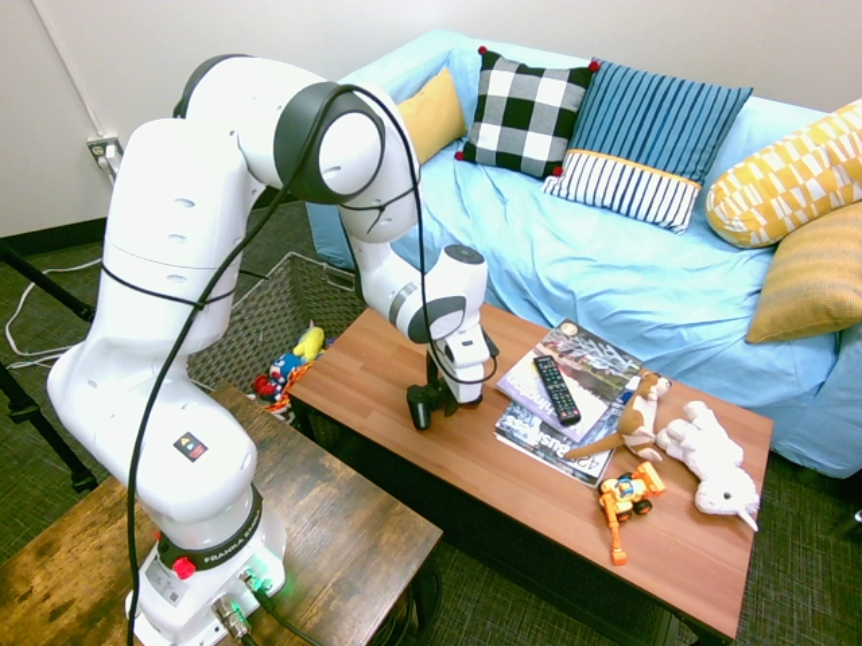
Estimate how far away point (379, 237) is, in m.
0.672
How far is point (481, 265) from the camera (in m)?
0.880
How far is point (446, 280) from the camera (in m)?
0.859
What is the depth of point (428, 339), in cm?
85.9
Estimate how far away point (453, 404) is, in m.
1.053
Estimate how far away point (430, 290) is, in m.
0.852
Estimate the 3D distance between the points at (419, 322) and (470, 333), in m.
0.147
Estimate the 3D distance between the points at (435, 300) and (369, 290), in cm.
11.9
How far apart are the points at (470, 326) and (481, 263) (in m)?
0.123
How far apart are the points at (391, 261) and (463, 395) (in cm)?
27.0
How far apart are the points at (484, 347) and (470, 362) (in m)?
0.036
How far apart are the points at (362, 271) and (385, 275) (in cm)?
3.9
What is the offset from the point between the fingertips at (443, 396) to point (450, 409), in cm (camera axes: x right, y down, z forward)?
1.2, 2.0, -4.9
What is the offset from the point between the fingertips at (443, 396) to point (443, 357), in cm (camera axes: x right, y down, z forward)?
-0.2, -8.5, -9.1
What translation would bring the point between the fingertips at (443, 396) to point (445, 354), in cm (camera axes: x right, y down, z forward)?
0.0, -9.1, -10.0
